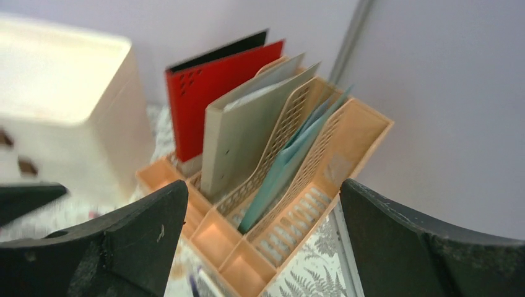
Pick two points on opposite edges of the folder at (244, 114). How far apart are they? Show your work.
Real span ≈ 26.0 cm
Endpoints: (200, 186), (276, 65)
Span in the image = √((276 − 200)² + (186 − 65)²) = 143 px
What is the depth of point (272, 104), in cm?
43.9
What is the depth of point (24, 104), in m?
0.396
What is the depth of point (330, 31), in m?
0.655
